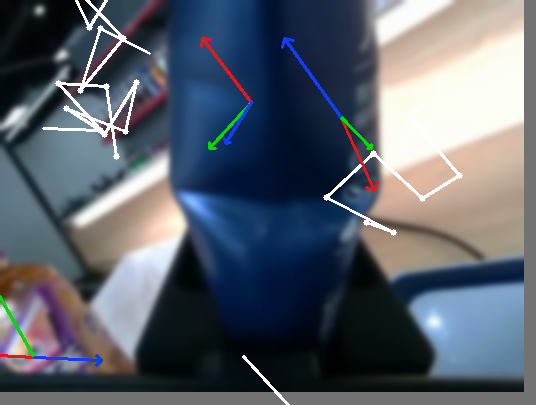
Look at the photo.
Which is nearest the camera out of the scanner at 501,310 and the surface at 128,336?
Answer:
the scanner at 501,310
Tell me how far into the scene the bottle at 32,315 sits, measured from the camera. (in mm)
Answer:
roughly 227 millimeters
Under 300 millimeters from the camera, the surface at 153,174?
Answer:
no
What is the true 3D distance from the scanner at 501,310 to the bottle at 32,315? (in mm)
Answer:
roughly 264 millimeters
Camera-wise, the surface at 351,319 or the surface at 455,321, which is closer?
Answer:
the surface at 351,319
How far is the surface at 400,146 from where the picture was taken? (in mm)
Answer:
roughly 436 millimeters
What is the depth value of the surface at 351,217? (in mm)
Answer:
roughly 55 millimeters
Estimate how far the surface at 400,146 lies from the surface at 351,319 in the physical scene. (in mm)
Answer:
roughly 397 millimeters
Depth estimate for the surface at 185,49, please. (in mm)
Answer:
roughly 50 millimeters
